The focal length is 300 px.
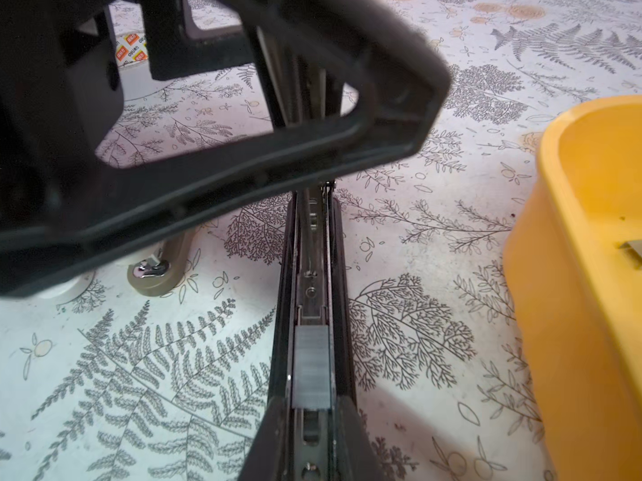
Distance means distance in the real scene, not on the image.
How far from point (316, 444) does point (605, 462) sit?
0.252 ft

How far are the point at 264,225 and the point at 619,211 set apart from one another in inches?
7.54

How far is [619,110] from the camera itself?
0.416 ft

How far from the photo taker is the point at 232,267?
0.17m

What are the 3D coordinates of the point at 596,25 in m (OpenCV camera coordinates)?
(0.286, -0.209, 0.325)

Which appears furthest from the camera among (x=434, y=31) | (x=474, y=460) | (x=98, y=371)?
(x=434, y=31)

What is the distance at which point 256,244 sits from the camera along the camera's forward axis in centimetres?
17.4

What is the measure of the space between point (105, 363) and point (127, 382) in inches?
0.63

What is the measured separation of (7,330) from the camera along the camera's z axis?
14.9cm

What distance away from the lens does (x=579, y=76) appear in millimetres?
268

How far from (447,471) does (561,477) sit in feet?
0.12

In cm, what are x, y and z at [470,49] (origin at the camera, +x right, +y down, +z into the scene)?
(14.8, -17.9, 30.8)

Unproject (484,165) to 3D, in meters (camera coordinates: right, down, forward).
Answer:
(0.109, -0.047, 0.206)

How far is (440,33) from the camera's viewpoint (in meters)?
0.33

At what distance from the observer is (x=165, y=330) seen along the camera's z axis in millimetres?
146

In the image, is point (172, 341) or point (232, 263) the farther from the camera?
point (232, 263)

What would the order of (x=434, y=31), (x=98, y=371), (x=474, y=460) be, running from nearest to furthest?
(x=474, y=460), (x=98, y=371), (x=434, y=31)

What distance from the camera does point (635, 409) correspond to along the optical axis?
6.6 centimetres

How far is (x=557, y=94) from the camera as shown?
25.4 centimetres

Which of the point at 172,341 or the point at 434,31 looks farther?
the point at 434,31

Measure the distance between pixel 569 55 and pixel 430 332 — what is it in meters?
0.31

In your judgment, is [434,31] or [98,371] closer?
[98,371]

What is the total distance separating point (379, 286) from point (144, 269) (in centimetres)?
12.3
